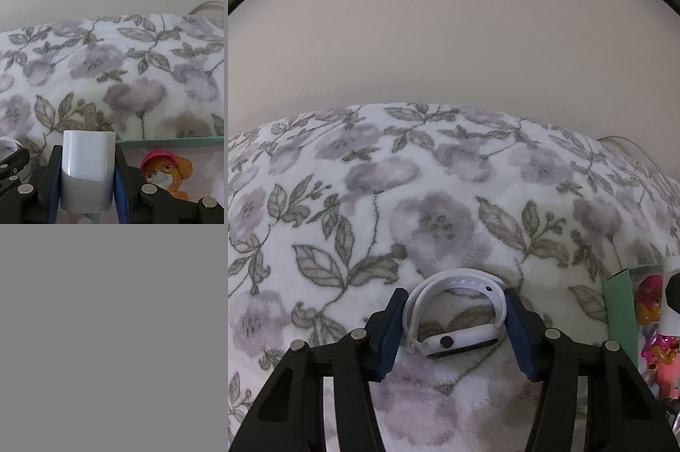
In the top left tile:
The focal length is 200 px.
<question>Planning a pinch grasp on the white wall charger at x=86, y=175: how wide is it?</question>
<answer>2.6cm</answer>
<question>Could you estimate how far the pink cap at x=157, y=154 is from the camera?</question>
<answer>14.7cm</answer>
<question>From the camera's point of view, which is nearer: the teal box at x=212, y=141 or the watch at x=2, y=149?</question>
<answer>the teal box</answer>
